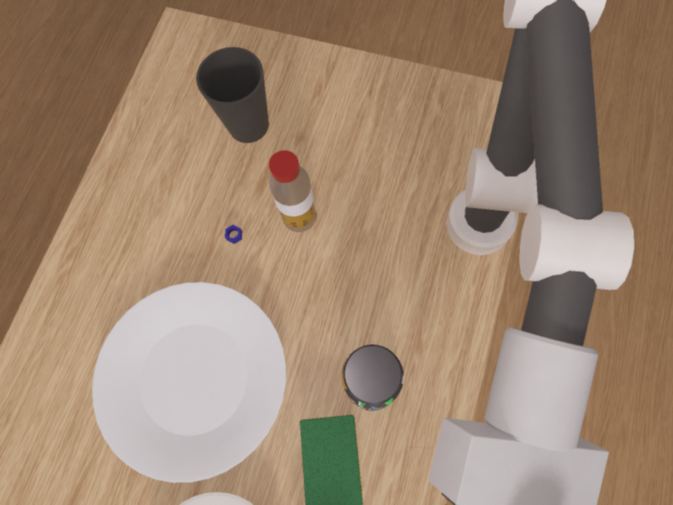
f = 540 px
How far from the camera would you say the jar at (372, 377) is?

about 50.1 centimetres

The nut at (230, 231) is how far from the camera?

about 65.7 centimetres

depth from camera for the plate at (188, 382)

about 60.5 centimetres

